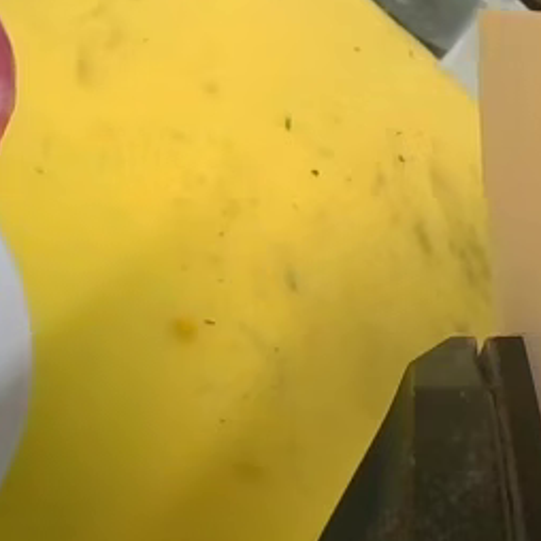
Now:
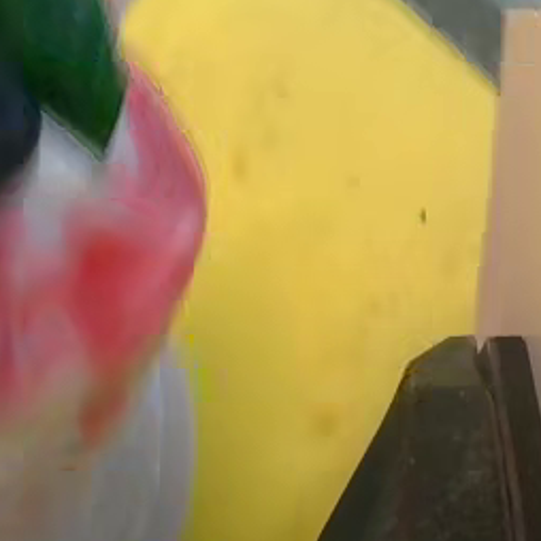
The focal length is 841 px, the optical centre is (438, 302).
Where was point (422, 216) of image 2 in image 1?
[288, 123]
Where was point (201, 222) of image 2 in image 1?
[11, 97]
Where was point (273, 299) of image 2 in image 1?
[122, 203]
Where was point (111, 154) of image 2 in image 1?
out of view
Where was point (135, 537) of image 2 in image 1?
out of view
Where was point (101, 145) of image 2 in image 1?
out of view
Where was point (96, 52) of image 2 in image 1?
out of view
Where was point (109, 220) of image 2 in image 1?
out of view
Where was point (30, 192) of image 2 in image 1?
out of view
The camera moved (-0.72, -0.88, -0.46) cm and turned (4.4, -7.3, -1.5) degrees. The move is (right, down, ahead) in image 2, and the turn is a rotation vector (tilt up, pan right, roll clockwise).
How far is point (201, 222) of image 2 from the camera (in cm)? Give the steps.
Same point in image 1: (11, 97)
Lens distortion: too large to triangulate
Depth ≈ 12.6 cm
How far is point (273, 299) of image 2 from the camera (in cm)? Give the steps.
Same point in image 1: (122, 203)
Lens distortion: small
With the camera's turn undone = (122, 203) rotated by (-4.4, 7.3, 1.5) degrees = (243, 264)
Shift in y = 264 - 299 = -35 px
Pixels from centre = 264 - 302 = -38 px
Depth = (focal length * move down - pixels from centre * move ahead) / shift = (841 * (-0.88) - (-38) * (-0.46)) / (-35) = (-740.08 - 17.48) / (-35) = -757.56 / (-35) = 21.6 cm
